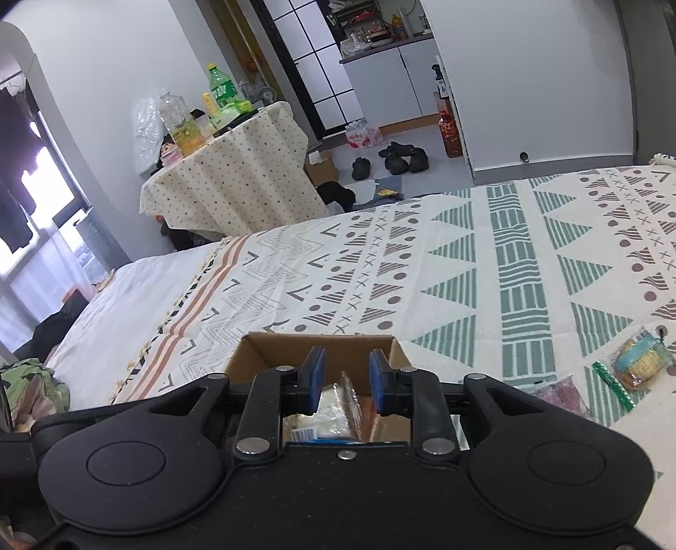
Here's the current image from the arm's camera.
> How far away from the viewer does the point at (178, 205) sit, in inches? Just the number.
31.5
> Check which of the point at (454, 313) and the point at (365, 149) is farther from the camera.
point at (365, 149)
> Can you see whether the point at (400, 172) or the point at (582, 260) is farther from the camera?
point at (400, 172)
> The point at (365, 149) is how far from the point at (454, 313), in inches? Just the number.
88.4
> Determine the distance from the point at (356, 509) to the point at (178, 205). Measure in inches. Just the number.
36.9
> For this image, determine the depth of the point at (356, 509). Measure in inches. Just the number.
1.6
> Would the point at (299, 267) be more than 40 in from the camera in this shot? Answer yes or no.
No
